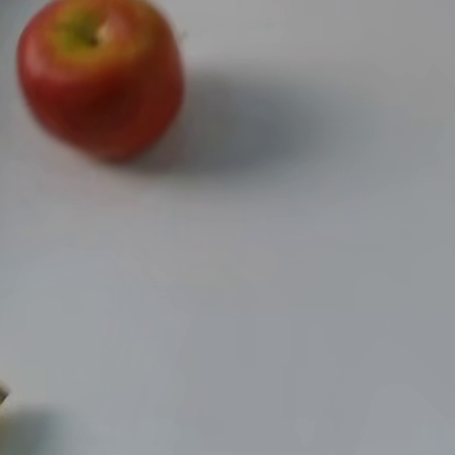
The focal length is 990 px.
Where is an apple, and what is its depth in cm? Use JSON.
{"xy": [99, 54], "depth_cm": 45.4}
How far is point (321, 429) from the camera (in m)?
0.395
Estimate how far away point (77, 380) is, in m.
0.410
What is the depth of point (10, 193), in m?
0.475
